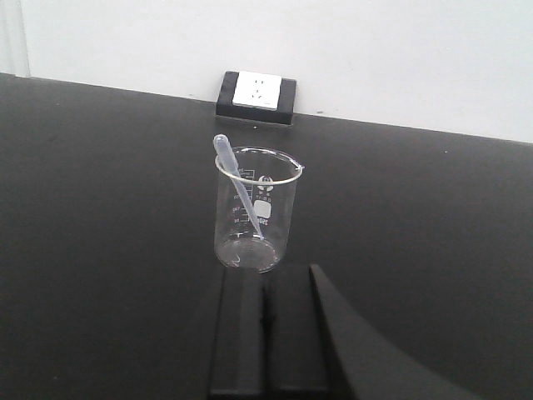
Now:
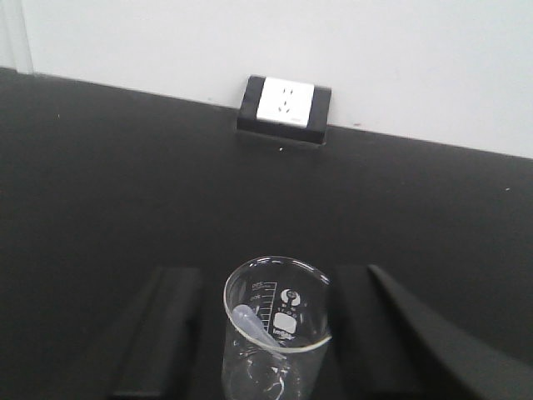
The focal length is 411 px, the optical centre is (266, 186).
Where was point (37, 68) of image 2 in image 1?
[33, 73]
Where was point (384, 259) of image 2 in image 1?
[343, 190]
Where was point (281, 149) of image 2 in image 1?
[255, 127]
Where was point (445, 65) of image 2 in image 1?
[388, 56]
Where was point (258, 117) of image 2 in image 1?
[234, 102]
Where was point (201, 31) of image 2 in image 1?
[183, 34]
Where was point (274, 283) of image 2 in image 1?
[252, 171]
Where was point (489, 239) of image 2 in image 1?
[429, 180]
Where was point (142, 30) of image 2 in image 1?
[131, 35]
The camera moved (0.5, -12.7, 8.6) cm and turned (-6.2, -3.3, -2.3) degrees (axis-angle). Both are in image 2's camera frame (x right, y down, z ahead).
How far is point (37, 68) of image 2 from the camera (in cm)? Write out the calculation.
Same point in image 1: (33, 73)
Lens distortion: small
Without the rotation = (33, 73) rotated by (6.2, 3.3, 2.3) degrees = (61, 19)
Parallax in y = 19 - 68 = -49 px
Pixels from centre = 19 - 186 = -167 px
Depth = (focal length · move down - pixels from centre · move ahead) / parallax = (411 · (-12.7) - (-167) · 8.6) / (-49) = (-5219.7 - (-1436.2)) / (-49) = -3783.5 / (-49) = 77.2 cm
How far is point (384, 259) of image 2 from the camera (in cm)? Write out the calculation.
Same point in image 1: (343, 190)
Lens distortion: small
Without the rotation = (343, 190) rotated by (6.2, 3.3, 2.3) degrees = (369, 149)
Parallax in y = 149 - 259 = -110 px
Pixels from centre = 149 - 186 = -37 px
Depth = (focal length · move down - pixels from centre · move ahead) / parallax = (411 · (-12.7) - (-37) · 8.6) / (-110) = (-5219.7 - (-318.2)) / (-110) = -4901.5 / (-110) = 44.6 cm
